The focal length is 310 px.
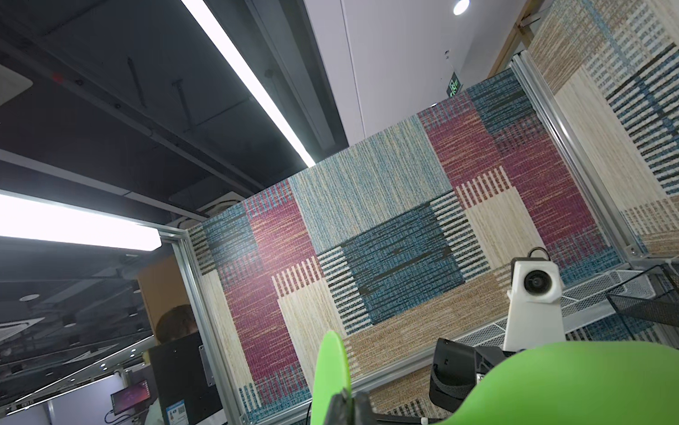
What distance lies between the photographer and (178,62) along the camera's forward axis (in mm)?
2718

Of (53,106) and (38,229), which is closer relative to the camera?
(38,229)

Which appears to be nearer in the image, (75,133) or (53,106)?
(53,106)

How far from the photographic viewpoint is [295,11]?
228.5 centimetres

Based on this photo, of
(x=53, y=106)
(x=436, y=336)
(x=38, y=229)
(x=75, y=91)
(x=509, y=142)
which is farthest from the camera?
(x=53, y=106)

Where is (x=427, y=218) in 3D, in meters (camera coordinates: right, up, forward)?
(0.229, -0.016, 0.796)

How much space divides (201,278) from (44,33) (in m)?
2.40

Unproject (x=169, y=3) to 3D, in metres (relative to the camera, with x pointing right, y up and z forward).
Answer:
(-1.199, 1.371, 2.303)

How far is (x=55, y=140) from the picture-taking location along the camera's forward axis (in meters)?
2.42

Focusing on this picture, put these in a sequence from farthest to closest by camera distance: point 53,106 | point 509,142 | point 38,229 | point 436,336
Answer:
point 53,106 > point 509,142 > point 436,336 > point 38,229

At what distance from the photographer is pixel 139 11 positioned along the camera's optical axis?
2263 millimetres

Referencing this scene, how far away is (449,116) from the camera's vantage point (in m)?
0.83

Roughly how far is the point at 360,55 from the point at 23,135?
8.030 feet

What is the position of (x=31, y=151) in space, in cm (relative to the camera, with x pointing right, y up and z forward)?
(-229.1, 42.0, 239.0)

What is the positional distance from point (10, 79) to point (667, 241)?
2.55 metres

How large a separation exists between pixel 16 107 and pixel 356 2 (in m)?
2.24

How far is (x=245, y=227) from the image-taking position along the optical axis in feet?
2.82

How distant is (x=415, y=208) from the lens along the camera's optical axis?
0.80 metres

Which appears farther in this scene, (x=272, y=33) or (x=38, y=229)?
(x=272, y=33)

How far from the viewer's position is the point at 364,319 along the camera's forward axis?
77.6 cm

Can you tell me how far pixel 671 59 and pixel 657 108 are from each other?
8.1 centimetres

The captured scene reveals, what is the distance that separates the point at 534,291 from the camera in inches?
10.52

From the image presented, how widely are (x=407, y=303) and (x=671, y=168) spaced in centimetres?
56.8
